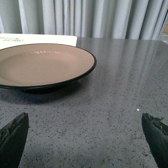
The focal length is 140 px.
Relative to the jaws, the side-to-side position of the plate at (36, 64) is 89 millimeters left.
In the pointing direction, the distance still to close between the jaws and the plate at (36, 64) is 229 millimeters.
